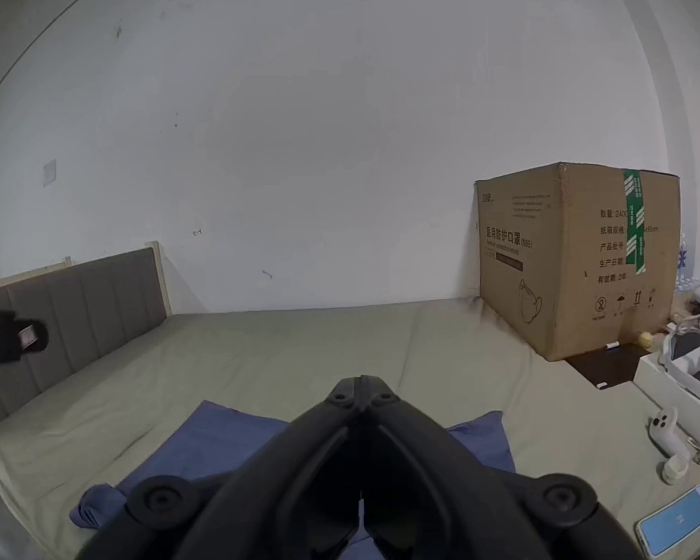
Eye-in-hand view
Given the spot at (210, 95) and the spot at (579, 407), return the one farther from the camera.
the spot at (210, 95)
Looking at this photo, is the spot at (236, 371) or the spot at (435, 189) farther from where the picture was taken?
the spot at (435, 189)
Estimate the distance between the camera and the spot at (407, 20).
92.8 centimeters
Estimate the true distance between the spot at (210, 95) and the spot at (407, 20).
98.3 centimeters
Does the spot at (406, 69) lie beyond 50 centimeters of the camera?
yes
How much distance separates the camera from the spot at (540, 144)?
100.9 centimeters
How far off is the spot at (435, 189) from the spot at (406, 69)?
54.8 centimeters
